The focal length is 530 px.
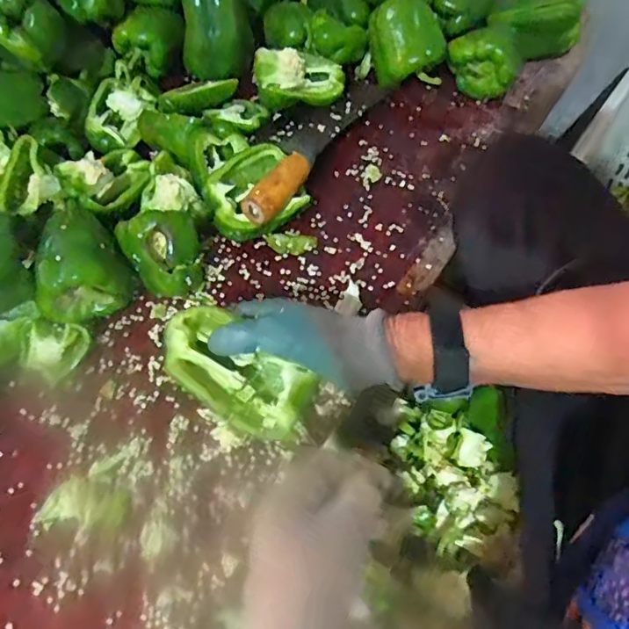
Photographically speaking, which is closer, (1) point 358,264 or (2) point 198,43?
(1) point 358,264

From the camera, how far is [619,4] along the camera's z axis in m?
0.784

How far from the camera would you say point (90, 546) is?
40.2 cm

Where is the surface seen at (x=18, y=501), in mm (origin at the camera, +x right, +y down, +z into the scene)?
(-234, 148, 417)

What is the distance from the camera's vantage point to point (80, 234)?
0.453 meters

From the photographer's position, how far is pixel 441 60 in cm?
58.1

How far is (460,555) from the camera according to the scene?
1.586ft

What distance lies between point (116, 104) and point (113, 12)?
0.319 ft

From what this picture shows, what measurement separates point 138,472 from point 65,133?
37.1cm

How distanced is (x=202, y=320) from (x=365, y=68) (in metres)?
0.384

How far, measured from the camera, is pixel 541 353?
0.338 meters

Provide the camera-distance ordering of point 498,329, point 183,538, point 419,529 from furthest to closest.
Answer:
point 419,529
point 183,538
point 498,329

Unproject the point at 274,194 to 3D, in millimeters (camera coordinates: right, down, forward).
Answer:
(-36, -108, 474)

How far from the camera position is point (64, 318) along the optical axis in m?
0.470

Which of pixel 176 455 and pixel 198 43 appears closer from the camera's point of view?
pixel 176 455

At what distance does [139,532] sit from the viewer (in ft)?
1.330

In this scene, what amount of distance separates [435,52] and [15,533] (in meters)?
0.610

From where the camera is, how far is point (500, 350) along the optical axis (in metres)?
0.349

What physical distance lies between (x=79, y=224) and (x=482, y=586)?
45.5cm

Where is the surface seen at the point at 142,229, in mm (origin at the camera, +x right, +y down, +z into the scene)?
(-153, -75, 468)

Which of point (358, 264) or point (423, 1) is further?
point (423, 1)

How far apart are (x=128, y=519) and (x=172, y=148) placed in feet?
1.148

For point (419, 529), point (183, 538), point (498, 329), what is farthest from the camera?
point (419, 529)
